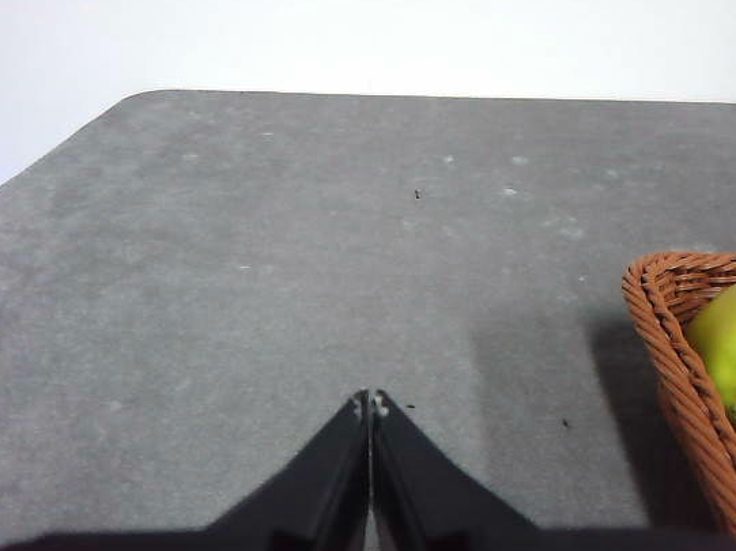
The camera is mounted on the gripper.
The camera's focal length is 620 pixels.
point x=212, y=249 z distance from camera: 0.43 meters
range to point x=661, y=93: 0.72 meters
camera-to-point x=236, y=397 distance: 0.31 meters
far object point x=151, y=261 vs point x=601, y=36: point x=601, y=36
viewer distance to point x=610, y=506: 0.25 meters
straight-line distance point x=601, y=36 to point x=151, y=261: 0.55 meters
point x=336, y=3 depth (from camera): 0.68 meters
